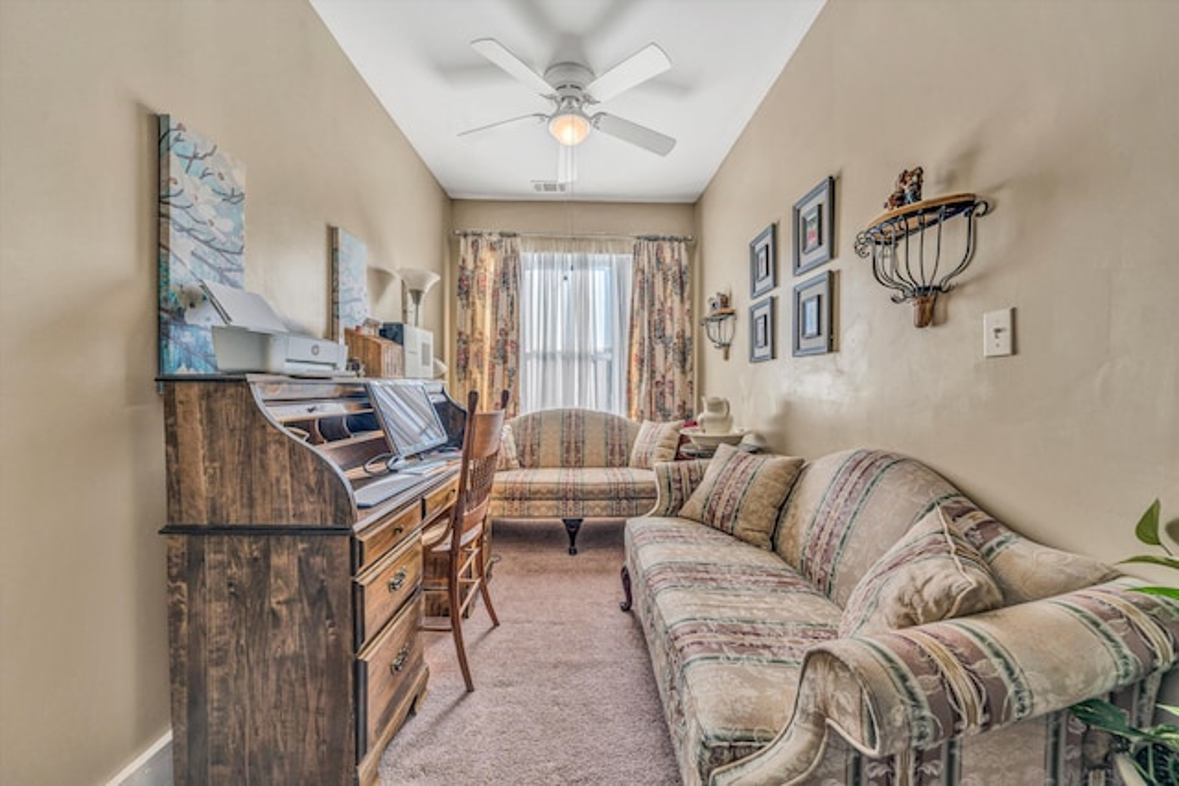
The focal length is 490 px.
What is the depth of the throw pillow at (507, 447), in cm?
382.1
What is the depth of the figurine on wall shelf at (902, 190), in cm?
147.9
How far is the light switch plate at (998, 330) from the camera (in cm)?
127.7
